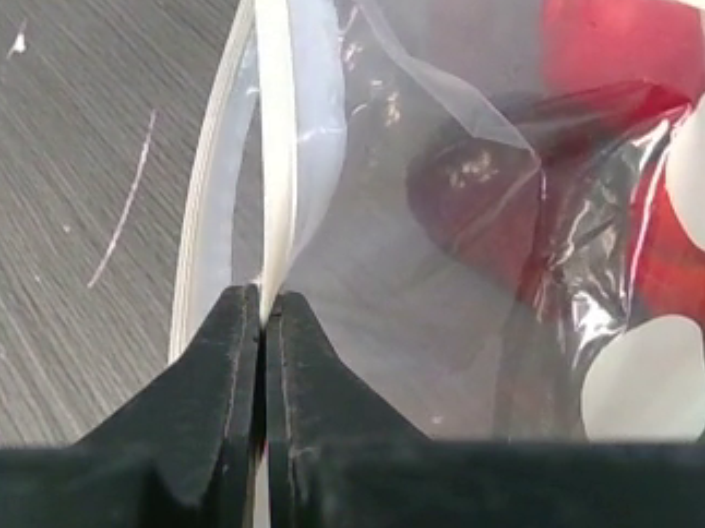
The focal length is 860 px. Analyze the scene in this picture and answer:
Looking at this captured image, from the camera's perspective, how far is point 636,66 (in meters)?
0.18

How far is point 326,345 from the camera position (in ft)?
0.38

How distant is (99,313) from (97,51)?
12.9cm

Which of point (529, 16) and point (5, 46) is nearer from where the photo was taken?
point (529, 16)

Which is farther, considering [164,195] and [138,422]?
[164,195]

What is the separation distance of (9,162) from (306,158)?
28.0cm

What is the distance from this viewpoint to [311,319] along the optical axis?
12.6 cm

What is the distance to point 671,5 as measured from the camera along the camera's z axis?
6.85 inches

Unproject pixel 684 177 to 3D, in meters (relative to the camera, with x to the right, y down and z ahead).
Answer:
(0.064, -0.017, 0.171)

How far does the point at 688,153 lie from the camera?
170 mm

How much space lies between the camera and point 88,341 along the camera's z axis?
31.6 centimetres

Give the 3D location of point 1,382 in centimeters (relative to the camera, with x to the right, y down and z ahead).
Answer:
(-13.4, 4.6, 32.0)

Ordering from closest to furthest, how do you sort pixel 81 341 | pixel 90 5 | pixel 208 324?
1. pixel 208 324
2. pixel 81 341
3. pixel 90 5

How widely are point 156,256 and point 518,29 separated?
0.18 metres

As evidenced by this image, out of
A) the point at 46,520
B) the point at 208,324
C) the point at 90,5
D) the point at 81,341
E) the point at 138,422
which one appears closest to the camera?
the point at 46,520

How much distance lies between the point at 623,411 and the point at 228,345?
9.5cm

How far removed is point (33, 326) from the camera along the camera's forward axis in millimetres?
326

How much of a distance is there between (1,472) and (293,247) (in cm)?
9.3

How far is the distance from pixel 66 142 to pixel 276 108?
0.26 metres

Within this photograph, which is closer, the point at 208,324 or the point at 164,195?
the point at 208,324

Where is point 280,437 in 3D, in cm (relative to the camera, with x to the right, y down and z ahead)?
(-0.7, 1.7, 8.5)

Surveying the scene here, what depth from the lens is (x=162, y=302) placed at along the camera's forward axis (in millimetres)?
313

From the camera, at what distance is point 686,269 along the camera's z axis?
0.562 feet
